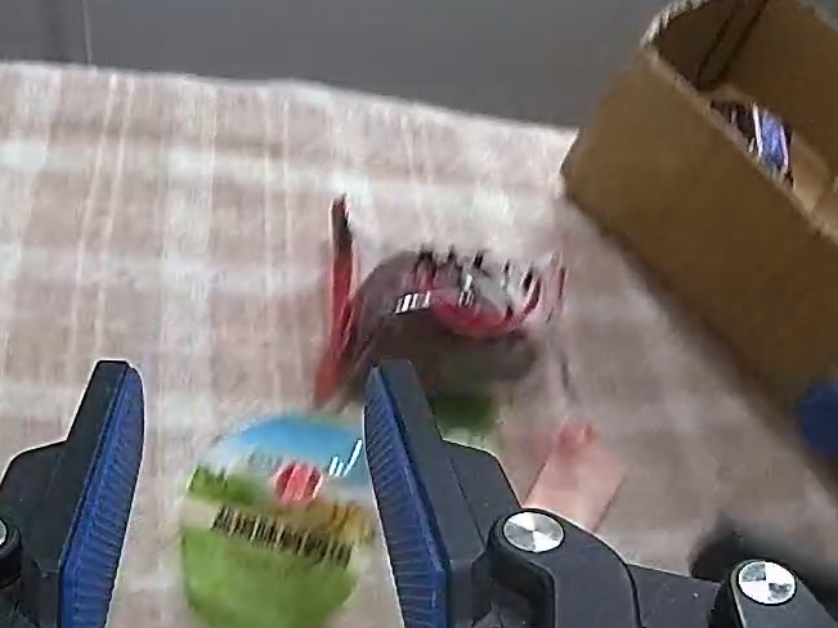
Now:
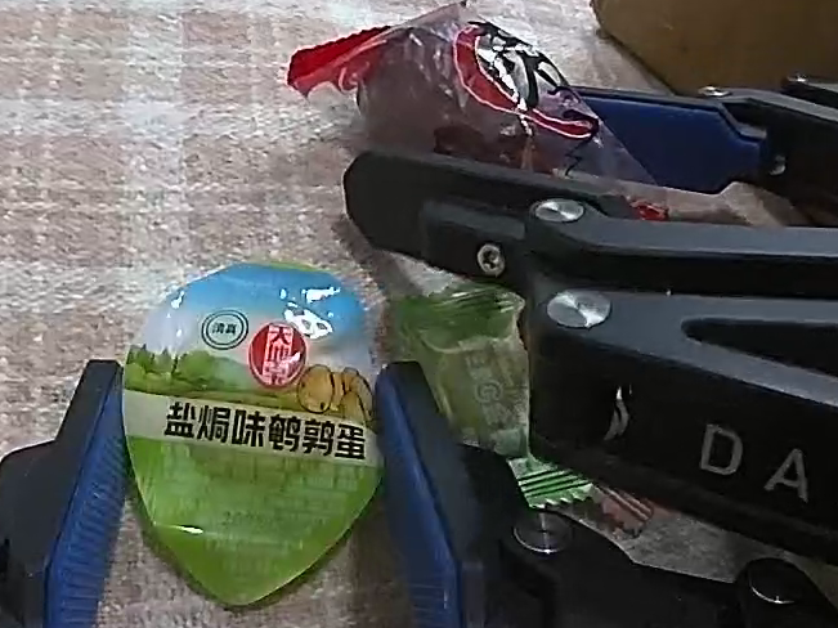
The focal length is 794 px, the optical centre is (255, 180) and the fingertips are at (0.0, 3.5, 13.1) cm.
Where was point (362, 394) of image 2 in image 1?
[359, 516]
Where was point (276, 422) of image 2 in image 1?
[286, 533]
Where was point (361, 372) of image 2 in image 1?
[361, 502]
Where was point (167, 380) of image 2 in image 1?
[206, 490]
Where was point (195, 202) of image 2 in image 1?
[215, 346]
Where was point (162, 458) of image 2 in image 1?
[204, 547]
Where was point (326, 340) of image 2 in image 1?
[334, 478]
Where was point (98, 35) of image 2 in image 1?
[143, 198]
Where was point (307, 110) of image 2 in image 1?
[307, 273]
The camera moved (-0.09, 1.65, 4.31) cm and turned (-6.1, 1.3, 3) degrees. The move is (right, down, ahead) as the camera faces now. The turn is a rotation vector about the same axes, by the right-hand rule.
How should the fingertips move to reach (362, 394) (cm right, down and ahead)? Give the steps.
In image 1: (359, 516)
Lens distortion: too large to triangulate
Estimated depth ≈ 11.4 cm
Right of the camera = (x − centre x) × depth / focal length = (362 − 255) × 11.4 / 794 = 1.5 cm
Down from the camera = (y − centre y) × depth / focal length = (394 − 180) × 11.4 / 794 = 3.1 cm
From the fingertips = (right, down, depth) − fingertips = (1.5, 3.1, 11.4) − (0.0, 3.5, 13.1) = (1.5, -0.4, -1.7) cm
Between the fingers? yes
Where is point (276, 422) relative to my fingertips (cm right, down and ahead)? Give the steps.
In image 1: (286, 533)
Lens distortion: too large to triangulate
Estimated depth ≈ 11.1 cm
Right of the camera = (x − centre x) × depth / focal length = (276 − 255) × 11.1 / 794 = 0.3 cm
Down from the camera = (y − centre y) × depth / focal length = (422 − 180) × 11.1 / 794 = 3.4 cm
From the fingertips = (right, down, depth) − fingertips = (0.3, 3.4, 11.1) − (0.0, 3.5, 13.1) = (0.3, -0.1, -2.0) cm
Between the fingers? yes
